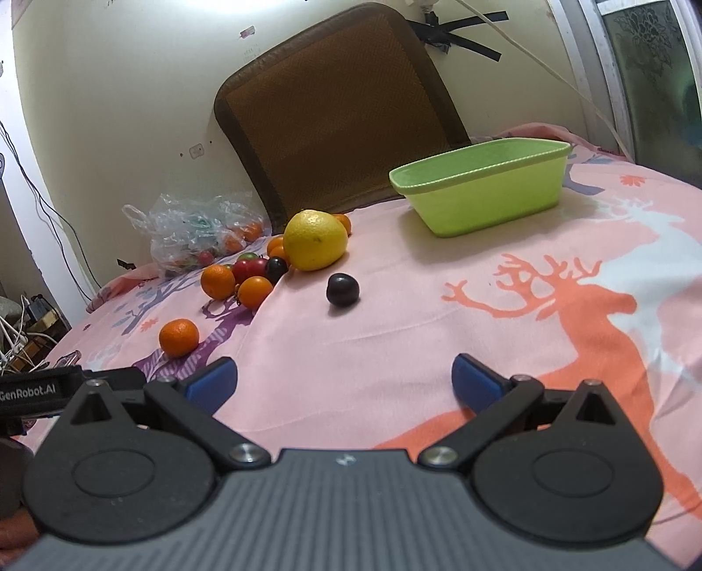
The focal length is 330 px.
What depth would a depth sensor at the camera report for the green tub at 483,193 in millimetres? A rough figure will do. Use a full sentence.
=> The camera is separated from the green tub at 483,193 by 237 millimetres.
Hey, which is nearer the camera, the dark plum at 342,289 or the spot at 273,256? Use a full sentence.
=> Out of the dark plum at 342,289 and the spot at 273,256, closest to the camera is the dark plum at 342,289.
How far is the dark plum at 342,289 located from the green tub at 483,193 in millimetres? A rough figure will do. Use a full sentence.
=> The distance of the dark plum at 342,289 from the green tub at 483,193 is about 135 millimetres.
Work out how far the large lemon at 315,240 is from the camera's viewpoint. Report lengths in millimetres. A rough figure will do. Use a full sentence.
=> The camera is separated from the large lemon at 315,240 by 296 millimetres.
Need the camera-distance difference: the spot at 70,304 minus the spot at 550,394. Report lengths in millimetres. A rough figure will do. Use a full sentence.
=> Along the optical axis, the spot at 70,304 is offset behind the spot at 550,394 by 621 millimetres.
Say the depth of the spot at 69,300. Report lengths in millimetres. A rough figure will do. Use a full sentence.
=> The spot at 69,300 appears at a camera distance of 697 millimetres.
